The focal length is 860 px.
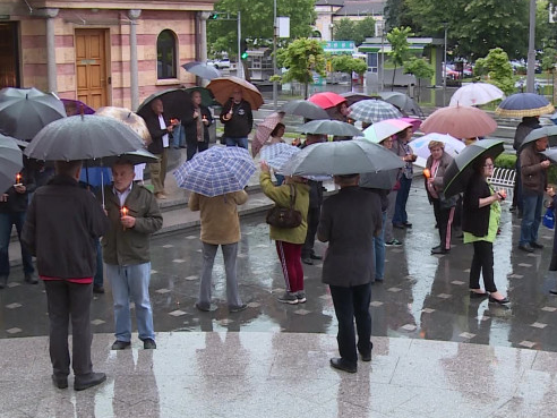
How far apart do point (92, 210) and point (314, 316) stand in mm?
3457

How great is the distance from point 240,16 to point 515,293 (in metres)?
43.1

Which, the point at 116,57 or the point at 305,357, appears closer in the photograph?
the point at 305,357

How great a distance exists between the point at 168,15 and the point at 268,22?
32503mm

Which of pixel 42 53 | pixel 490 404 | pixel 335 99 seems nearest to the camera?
pixel 490 404

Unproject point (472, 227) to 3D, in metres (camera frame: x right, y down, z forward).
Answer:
(2.15, 0.20, 9.45)

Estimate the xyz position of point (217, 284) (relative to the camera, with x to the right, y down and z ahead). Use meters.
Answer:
(-0.75, 0.94, 10.80)

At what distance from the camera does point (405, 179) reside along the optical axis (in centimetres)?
1310

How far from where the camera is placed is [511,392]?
275 inches

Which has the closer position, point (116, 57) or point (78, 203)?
point (78, 203)

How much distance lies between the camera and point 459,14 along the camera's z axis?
172 feet

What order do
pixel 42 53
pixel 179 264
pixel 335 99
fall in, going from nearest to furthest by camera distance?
pixel 179 264, pixel 335 99, pixel 42 53

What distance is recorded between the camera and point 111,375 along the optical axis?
7.44 metres

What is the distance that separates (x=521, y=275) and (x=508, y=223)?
10.2 feet

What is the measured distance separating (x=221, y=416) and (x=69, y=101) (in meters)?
7.73

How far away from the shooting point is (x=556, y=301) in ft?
32.6

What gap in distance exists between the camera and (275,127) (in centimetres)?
1105

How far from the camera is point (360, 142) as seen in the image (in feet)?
25.1

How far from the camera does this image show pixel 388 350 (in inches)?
317

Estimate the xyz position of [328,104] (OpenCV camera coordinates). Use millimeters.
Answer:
(869, -1795, 14777)

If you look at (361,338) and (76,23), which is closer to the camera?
(361,338)

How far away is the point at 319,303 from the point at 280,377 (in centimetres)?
266

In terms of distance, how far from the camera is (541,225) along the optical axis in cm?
1383
